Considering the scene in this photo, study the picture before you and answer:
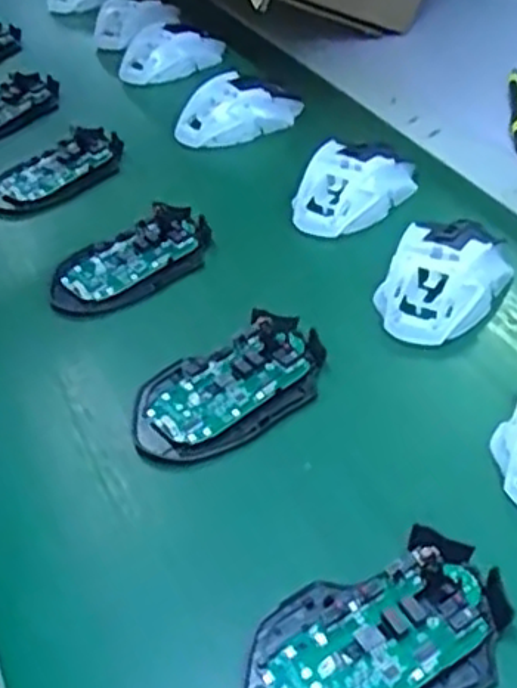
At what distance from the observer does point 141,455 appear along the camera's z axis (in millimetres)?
471

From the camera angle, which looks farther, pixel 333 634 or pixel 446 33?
pixel 446 33

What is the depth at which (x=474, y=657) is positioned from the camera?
361mm

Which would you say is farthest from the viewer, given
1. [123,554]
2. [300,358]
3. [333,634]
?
[300,358]

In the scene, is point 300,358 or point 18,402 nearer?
point 300,358

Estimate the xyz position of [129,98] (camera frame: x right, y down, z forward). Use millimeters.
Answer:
(-128, -243, 845)

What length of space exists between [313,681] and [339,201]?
1.118ft

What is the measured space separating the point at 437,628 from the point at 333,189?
0.332m

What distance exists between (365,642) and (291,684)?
34 mm

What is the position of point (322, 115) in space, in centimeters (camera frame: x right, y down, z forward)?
(5.6, -19.8, 73.7)

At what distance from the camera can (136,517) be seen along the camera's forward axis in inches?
17.78

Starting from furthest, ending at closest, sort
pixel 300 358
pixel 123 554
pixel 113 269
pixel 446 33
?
pixel 446 33
pixel 113 269
pixel 300 358
pixel 123 554

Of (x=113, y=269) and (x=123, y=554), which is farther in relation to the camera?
(x=113, y=269)

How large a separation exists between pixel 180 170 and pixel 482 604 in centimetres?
44.8

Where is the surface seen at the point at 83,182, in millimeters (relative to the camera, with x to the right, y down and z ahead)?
(-138, -128, 685)

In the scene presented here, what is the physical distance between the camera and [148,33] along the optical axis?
84.4 centimetres

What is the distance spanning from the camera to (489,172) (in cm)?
64.5

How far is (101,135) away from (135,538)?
15.33 inches

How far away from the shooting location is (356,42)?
0.853 metres

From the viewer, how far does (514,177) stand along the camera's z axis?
0.634 m

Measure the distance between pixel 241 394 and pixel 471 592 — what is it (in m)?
0.165

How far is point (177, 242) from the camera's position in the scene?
0.598 m

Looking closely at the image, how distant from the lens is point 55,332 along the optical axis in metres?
0.686
